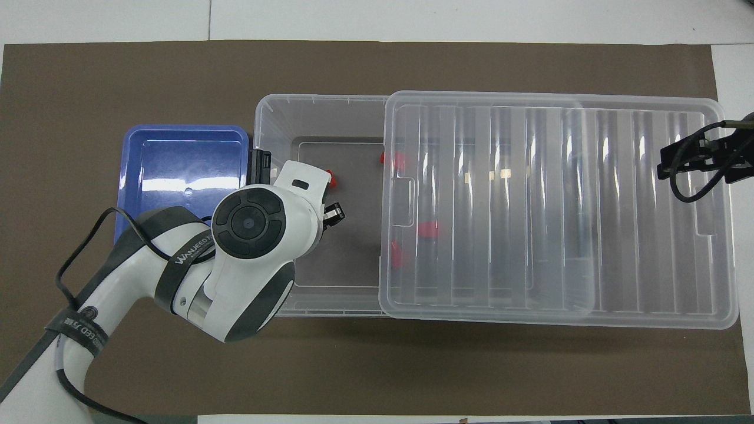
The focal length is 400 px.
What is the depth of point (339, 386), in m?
0.82
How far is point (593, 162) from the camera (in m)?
0.69
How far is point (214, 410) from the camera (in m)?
0.81
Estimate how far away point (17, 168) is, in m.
0.88
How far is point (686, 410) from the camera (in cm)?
81.2
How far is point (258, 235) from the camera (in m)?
0.38
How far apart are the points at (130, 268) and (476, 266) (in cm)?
49.2
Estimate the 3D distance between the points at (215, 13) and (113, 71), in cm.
26.0
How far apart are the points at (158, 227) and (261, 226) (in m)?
0.13
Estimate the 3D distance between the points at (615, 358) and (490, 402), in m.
0.27
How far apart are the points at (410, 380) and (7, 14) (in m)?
1.21
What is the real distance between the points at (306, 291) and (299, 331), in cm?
8.4
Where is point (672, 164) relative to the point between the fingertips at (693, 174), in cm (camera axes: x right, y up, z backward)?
-7.4, 0.6, 6.2
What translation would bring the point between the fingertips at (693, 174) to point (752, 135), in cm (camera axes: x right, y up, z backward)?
-4.1, 2.8, 13.0
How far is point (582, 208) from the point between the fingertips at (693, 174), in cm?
16.4
